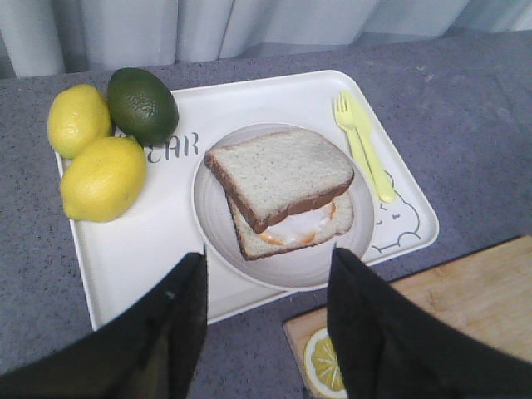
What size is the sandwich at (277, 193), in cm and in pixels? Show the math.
Real span ≈ 13.5 cm
Edges: (228, 206), (353, 173)
Apparent span = sqrt((353 - 228)^2 + (206 - 173)^2) = 129 px
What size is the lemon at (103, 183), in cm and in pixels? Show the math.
Real span ≈ 7.4 cm
Edges: (103, 138), (103, 220)
Apparent span = 220 - 138 = 82 px
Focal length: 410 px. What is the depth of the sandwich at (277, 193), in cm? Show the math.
Distance from the camera = focal length * real span / apparent span = 410 * 13.5 / 129 = 42.9 cm
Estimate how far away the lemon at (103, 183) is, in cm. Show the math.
Distance from the camera = focal length * real span / apparent span = 410 * 7.4 / 82 = 37.0 cm
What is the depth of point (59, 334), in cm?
33.6
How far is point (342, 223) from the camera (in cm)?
43.9
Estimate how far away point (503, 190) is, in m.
0.54
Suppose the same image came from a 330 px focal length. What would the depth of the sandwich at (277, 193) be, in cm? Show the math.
Distance from the camera = focal length * real span / apparent span = 330 * 13.5 / 129 = 34.5 cm
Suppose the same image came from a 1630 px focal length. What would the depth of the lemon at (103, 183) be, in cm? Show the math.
Distance from the camera = focal length * real span / apparent span = 1630 * 7.4 / 82 = 147.1 cm
